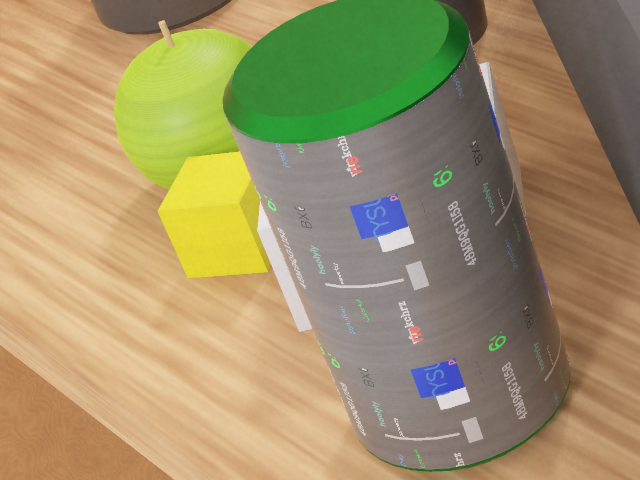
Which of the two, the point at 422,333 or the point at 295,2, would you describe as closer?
the point at 422,333

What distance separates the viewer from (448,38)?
42.3cm

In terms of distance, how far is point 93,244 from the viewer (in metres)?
0.64

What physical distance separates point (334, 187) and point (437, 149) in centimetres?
2.7

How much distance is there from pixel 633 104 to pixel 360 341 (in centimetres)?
9.6

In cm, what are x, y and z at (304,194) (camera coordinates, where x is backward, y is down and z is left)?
(-42.5, -1.1, 0.4)

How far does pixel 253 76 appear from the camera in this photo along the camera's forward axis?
43.8 centimetres

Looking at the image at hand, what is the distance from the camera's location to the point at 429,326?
0.44m

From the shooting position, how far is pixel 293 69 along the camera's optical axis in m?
0.43

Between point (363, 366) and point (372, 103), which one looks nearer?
point (372, 103)

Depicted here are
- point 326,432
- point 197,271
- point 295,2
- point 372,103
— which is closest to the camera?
point 372,103

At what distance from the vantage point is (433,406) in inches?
18.09

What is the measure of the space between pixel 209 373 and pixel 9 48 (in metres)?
0.31

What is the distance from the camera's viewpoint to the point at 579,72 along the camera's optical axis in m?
0.58

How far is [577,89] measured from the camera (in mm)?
608

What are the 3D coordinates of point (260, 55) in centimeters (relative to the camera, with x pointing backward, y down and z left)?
(-44.6, -4.8, 1.6)

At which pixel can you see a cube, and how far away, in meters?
(215, 218), 0.576 meters

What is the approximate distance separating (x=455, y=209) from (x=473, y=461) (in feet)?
0.27
